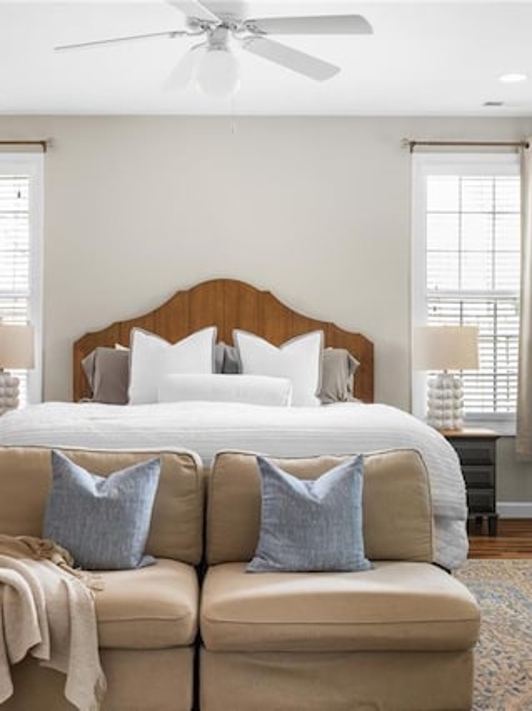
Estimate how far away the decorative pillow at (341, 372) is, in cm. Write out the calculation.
Edge pixels: (338, 347), (338, 402)
Real size ≈ 35.3 cm
Apparent size = 402 − 347 = 55 px
Focal length ≈ 850 px
Depth = focal length × real size / apparent size = 850 × 35.3 / 55 = 545.5 cm
